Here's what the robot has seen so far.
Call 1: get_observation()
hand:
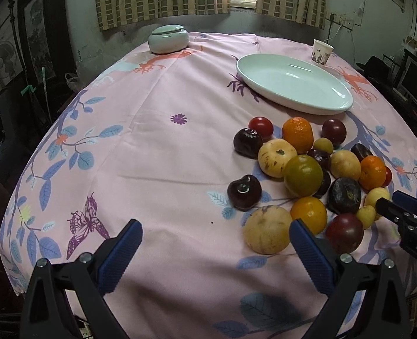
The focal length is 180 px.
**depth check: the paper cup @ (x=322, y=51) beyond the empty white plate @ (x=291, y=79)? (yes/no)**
yes

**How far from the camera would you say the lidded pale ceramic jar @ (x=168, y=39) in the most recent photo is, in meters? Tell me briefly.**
That's 0.449 metres.

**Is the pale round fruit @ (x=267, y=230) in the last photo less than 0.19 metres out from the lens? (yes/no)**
yes

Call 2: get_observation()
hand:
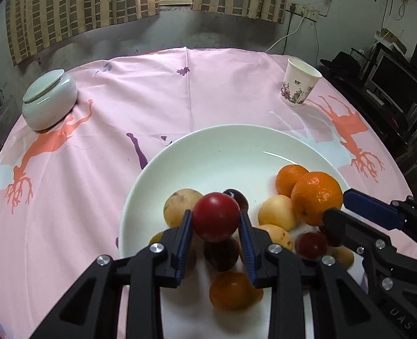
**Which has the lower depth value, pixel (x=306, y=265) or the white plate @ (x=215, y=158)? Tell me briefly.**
Pixel (x=306, y=265), it seems.

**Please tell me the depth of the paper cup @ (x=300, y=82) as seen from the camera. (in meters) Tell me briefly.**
About 0.268 metres.

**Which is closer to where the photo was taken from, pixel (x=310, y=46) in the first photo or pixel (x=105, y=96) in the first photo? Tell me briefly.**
Pixel (x=105, y=96) in the first photo, by the look of it.

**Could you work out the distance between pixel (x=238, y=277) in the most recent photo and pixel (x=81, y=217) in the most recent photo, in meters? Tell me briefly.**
About 0.175 metres, straight-line.

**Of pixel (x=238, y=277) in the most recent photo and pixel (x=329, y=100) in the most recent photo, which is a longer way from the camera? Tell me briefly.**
It's pixel (x=329, y=100) in the most recent photo.

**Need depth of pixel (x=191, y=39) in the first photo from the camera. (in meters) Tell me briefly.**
Maybe 0.587 metres.

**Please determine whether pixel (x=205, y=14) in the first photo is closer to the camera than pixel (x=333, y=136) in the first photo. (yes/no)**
no

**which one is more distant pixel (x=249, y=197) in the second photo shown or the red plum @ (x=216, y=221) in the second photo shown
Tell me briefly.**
Probably pixel (x=249, y=197) in the second photo shown.

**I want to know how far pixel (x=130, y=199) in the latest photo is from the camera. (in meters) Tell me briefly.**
I'd estimate 0.149 metres.

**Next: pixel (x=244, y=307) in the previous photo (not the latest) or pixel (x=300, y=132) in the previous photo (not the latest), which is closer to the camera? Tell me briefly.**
Pixel (x=244, y=307) in the previous photo (not the latest) is nearer.

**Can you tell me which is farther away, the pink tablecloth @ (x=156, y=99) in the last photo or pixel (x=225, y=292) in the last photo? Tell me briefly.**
It's the pink tablecloth @ (x=156, y=99) in the last photo.

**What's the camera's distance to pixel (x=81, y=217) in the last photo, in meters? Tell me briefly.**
0.163 metres.

